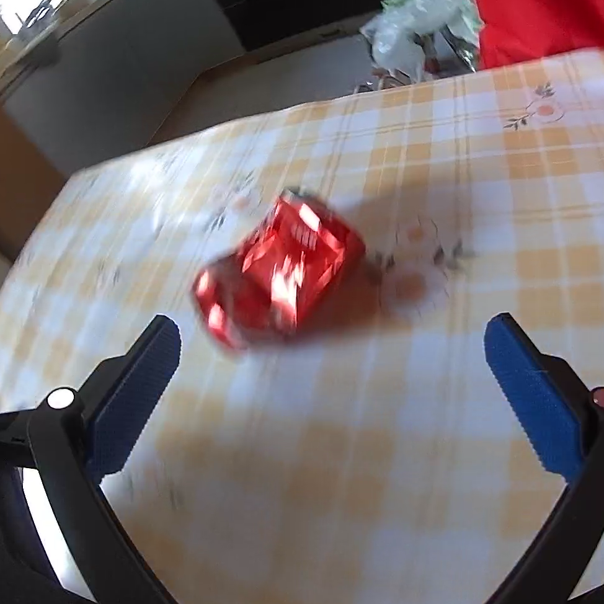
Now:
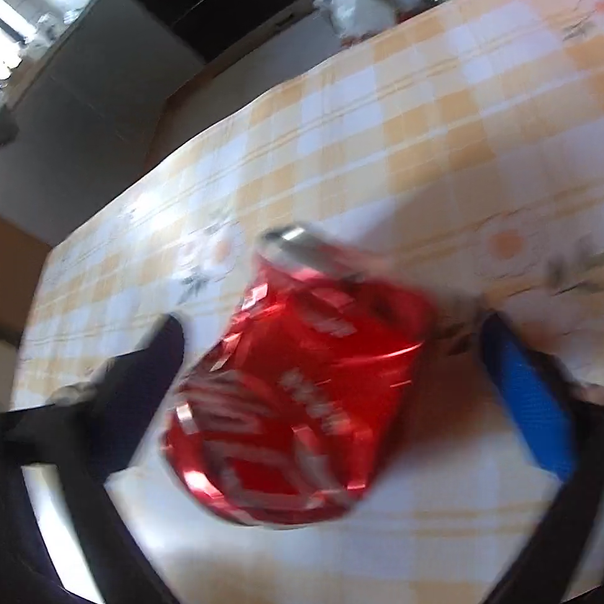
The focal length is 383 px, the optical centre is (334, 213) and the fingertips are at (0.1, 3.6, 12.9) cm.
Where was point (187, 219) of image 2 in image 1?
[220, 176]
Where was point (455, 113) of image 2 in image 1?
[417, 156]
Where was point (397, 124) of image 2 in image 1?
[381, 153]
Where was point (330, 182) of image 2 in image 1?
[328, 177]
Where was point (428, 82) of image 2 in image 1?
[410, 131]
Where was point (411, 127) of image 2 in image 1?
[389, 157]
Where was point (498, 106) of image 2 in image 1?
[445, 158]
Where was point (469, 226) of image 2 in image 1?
[399, 220]
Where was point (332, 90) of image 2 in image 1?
[348, 118]
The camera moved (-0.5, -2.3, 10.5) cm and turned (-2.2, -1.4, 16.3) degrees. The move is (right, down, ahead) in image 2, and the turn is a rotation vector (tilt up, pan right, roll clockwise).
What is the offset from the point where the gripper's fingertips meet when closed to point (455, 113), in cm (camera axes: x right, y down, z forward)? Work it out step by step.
In image 1: (417, 156)
Lens distortion: too large to triangulate
Estimated depth ≈ 17.3 cm
Right of the camera ≈ 5.8 cm
Down from the camera ≈ -4.8 cm
From the fingertips = (right, down, depth) - fingertips = (5.8, -4.8, 17.3) - (0.1, 3.6, 12.9) = (5.7, -8.4, 4.4) cm
Between the fingers? no
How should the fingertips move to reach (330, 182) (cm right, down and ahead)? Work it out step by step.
In image 1: (328, 177)
Lens distortion: small
Without the rotation = (328, 177) rotated by (2.2, 1.4, -16.3) degrees = (325, 164)
Disparity in y = 164 - 182 = -18 px
Pixels from centre = 164 - 213 = -49 px
Depth = (focal length * move down - pixels from centre * move ahead) / disparity = (383 * (-2.3) - (-49) * 10.5) / (-18) = (-880.9 - (-514.5)) / (-18) = -366.4 / (-18) = 20.4 cm
Right of the camera = (x - centre x) * depth / focal length = (330 - 334) * 20.4 / 383 = -0.2 cm
Down from the camera = (y - centre y) * depth / focal length = (182 - 213) * 20.4 / 383 = -1.7 cm
From the fingertips = (right, down, depth) - fingertips = (-0.2, -1.7, 20.4) - (0.1, 3.6, 12.9) = (-0.3, -5.3, 7.5) cm
Between the fingers? no
